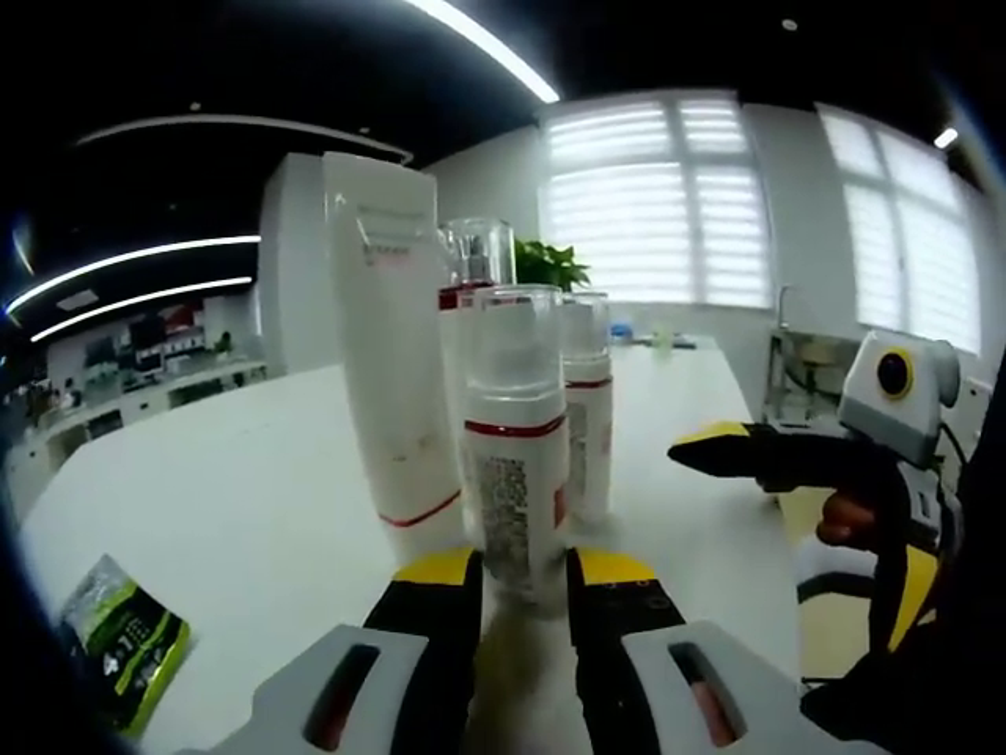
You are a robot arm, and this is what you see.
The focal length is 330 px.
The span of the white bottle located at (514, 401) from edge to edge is 3.2 centimeters.
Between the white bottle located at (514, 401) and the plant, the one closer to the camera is the white bottle.
